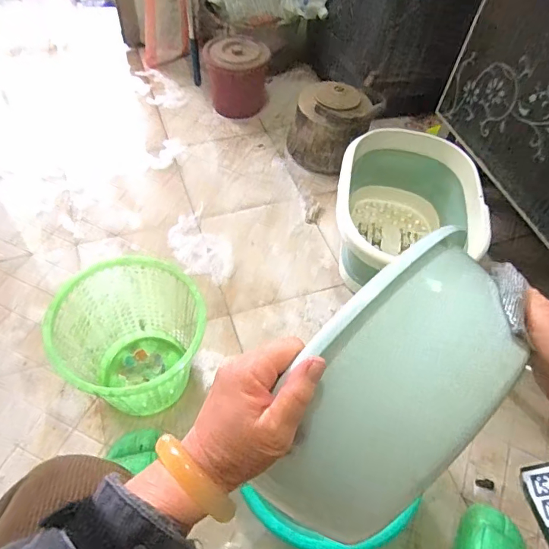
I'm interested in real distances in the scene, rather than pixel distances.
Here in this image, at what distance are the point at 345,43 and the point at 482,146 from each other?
65.7 cm

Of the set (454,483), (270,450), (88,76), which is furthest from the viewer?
(88,76)

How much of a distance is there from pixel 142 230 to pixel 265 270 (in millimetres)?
351

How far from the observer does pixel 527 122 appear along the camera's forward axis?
966mm

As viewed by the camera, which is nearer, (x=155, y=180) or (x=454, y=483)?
(x=454, y=483)

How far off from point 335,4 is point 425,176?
2.382 feet

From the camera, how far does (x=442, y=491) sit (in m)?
0.864

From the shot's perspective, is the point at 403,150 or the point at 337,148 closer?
the point at 403,150

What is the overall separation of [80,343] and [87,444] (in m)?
0.198

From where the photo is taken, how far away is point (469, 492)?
2.908ft

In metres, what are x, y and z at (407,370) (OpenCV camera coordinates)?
(0.104, 0.075, 0.352)

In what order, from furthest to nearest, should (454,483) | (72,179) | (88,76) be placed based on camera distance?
1. (88,76)
2. (72,179)
3. (454,483)

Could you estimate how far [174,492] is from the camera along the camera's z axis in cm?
29.0

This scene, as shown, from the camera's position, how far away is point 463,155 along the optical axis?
1118 millimetres

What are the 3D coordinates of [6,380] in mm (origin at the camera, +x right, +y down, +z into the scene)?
(-558, 221, 936)

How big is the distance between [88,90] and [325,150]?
89.2 cm

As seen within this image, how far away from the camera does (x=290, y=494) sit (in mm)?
345

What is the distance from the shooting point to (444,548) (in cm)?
83.0

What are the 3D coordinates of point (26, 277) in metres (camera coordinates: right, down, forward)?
(-0.587, 0.008, 1.065)

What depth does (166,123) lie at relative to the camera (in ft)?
4.806

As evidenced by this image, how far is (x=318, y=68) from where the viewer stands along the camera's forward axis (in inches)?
64.62

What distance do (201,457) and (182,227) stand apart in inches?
37.96
